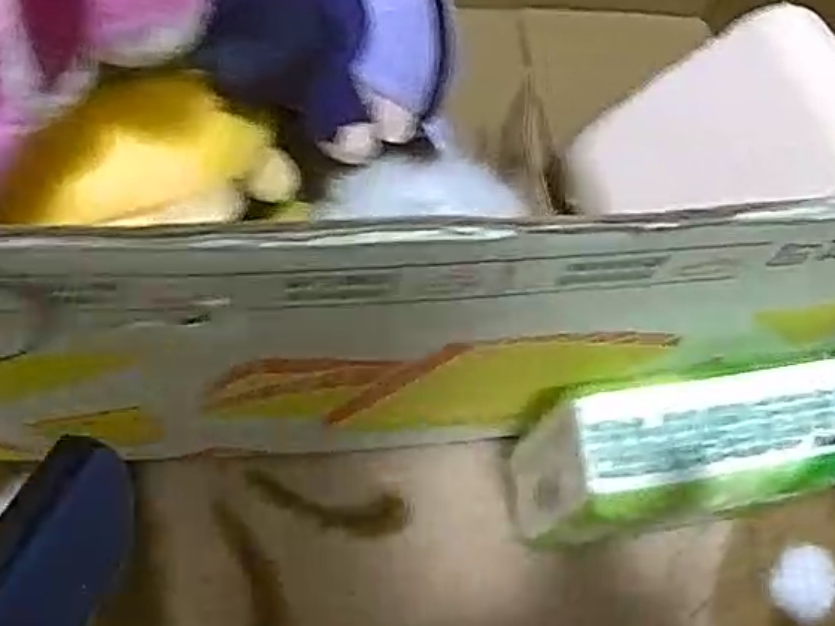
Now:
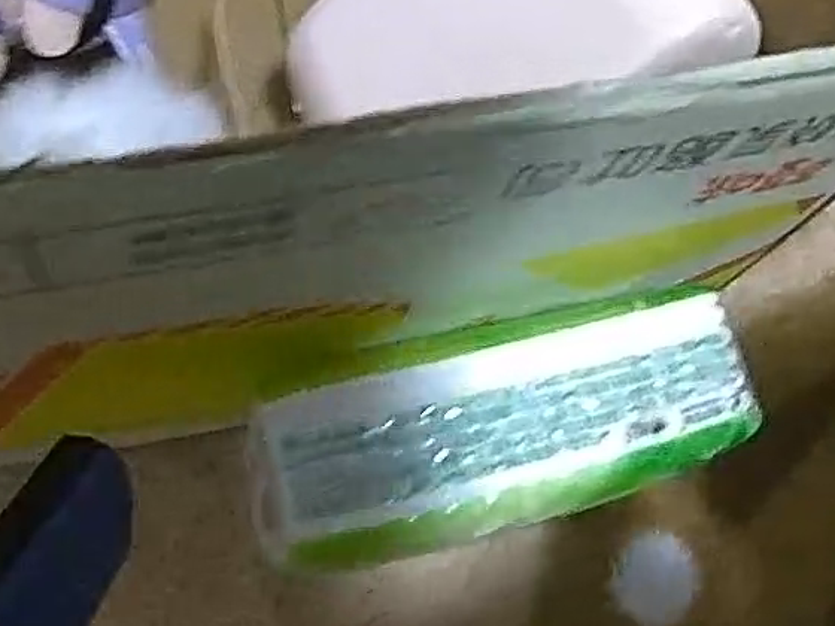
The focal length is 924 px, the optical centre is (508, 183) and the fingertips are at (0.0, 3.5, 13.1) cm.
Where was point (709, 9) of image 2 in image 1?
out of view
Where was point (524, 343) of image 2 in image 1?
[747, 375]
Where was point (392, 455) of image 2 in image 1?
[659, 441]
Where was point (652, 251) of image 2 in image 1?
out of view
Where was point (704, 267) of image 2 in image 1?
out of view
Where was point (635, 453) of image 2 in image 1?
[818, 457]
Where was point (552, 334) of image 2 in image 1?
[766, 370]
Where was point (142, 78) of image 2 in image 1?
[468, 166]
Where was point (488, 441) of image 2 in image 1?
[722, 438]
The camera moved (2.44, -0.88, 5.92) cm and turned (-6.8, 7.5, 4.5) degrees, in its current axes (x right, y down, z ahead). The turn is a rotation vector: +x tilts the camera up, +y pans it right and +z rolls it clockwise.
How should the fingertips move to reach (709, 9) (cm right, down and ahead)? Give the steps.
In image 1: out of view, so can't triangulate
Depth ≈ 13.9 cm
Right of the camera = (x − centre x) × depth ÷ focal length = (709 − 508) × 13.9 ÷ 924 = 3.0 cm
Down from the camera = (y − centre y) × depth ÷ focal length = (9 − 183) × 13.9 ÷ 924 = -2.6 cm
From the fingertips = (right, down, depth) − fingertips = (3.0, -2.6, 13.9) − (0.0, 3.5, 13.1) = (3.0, -6.1, 0.8) cm
If I closed now, would that point be between the fingertips? no
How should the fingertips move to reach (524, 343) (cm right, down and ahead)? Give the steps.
In image 1: (747, 375)
Lens distortion: too large to triangulate
Depth ≈ 13.2 cm
Right of the camera = (x − centre x) × depth ÷ focal length = (524 − 508) × 13.2 ÷ 924 = 0.2 cm
Down from the camera = (y − centre y) × depth ÷ focal length = (343 − 183) × 13.2 ÷ 924 = 2.3 cm
From the fingertips = (right, down, depth) − fingertips = (0.2, 2.3, 13.2) − (0.0, 3.5, 13.1) = (0.2, -1.2, 0.1) cm
If I closed now, would that point be between the fingertips? maybe
